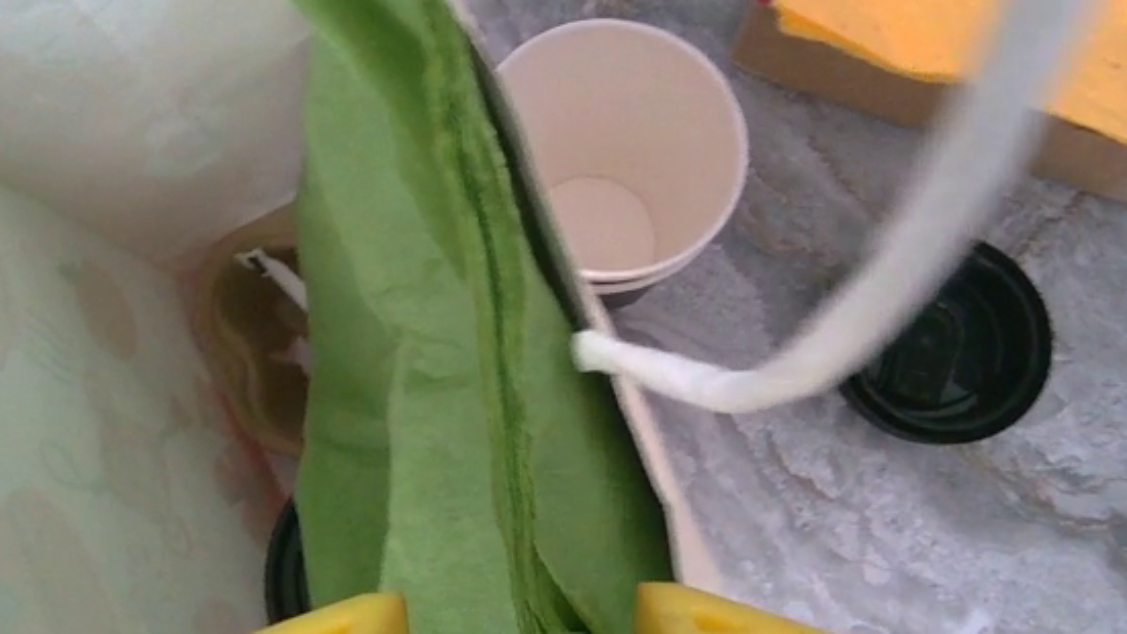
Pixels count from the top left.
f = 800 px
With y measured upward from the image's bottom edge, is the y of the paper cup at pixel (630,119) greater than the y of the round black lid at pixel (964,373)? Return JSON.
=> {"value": "yes"}
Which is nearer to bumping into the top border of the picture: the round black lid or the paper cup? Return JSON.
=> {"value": "the paper cup"}
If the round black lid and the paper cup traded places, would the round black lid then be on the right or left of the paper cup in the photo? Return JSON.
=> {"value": "left"}
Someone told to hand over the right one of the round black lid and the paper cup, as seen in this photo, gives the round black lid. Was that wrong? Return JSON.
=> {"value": "no"}
